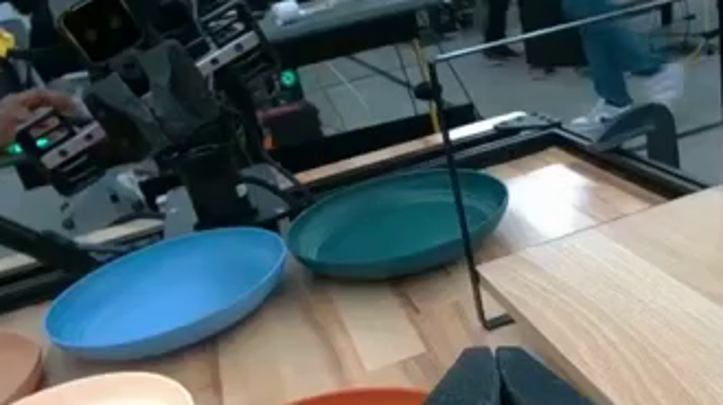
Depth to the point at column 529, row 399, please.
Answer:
The depth is 8.2 cm.
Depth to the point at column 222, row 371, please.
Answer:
The depth is 50.5 cm.
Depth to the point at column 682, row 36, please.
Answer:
The depth is 420.0 cm.
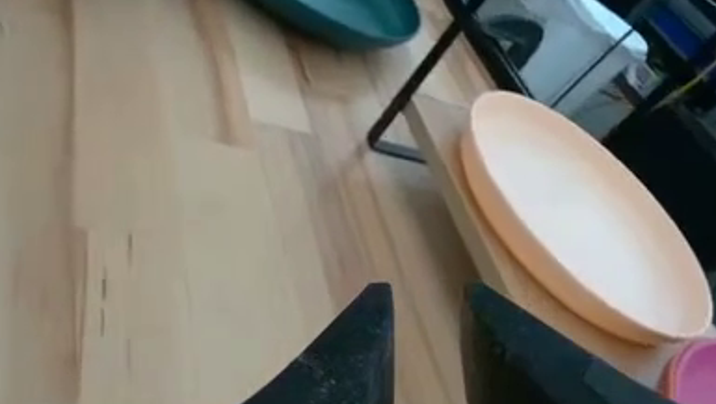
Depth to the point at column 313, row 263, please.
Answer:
The depth is 29.5 cm.
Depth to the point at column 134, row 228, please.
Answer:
The depth is 25.2 cm.
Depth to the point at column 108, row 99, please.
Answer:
The depth is 29.3 cm.
